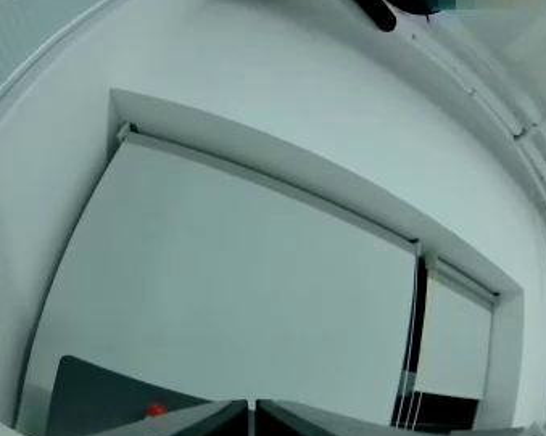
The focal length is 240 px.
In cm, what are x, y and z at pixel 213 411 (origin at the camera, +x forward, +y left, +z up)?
(7.3, 2.2, -7.5)

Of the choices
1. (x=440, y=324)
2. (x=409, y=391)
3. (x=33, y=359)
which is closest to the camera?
(x=33, y=359)

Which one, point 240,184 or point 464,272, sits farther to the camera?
point 464,272

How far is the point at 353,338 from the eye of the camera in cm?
71.6

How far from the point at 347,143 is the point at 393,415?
3.347ft

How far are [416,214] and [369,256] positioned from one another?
0.243 m

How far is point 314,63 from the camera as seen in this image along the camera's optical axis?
1047 millimetres

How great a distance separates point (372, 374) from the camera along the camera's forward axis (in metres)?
0.685

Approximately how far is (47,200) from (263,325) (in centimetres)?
69.7

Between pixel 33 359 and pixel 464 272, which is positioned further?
pixel 464 272

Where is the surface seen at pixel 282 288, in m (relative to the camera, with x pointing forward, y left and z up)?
(0.712, -0.032, -0.213)

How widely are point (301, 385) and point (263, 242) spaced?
45.8cm

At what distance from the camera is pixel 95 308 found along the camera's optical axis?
0.521 metres

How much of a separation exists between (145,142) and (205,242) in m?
0.425

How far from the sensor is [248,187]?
0.826 metres

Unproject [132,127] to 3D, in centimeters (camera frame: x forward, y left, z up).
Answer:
(79.8, 48.9, 34.6)

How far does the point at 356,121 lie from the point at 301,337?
81.7 centimetres

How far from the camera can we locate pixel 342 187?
86.4 cm

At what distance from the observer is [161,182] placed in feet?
2.422

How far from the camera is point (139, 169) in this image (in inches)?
28.91

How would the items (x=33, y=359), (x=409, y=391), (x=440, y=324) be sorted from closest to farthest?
(x=33, y=359) < (x=409, y=391) < (x=440, y=324)

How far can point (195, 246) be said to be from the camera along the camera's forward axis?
2.242 ft

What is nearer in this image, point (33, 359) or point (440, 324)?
point (33, 359)
